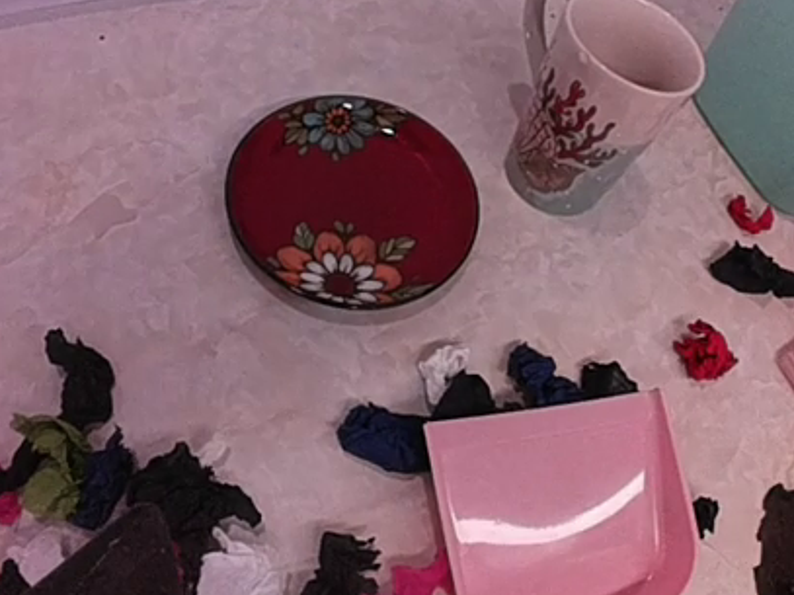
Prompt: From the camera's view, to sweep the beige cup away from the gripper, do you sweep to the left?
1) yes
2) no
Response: 2)

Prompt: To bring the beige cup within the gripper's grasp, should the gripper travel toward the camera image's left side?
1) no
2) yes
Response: 1)

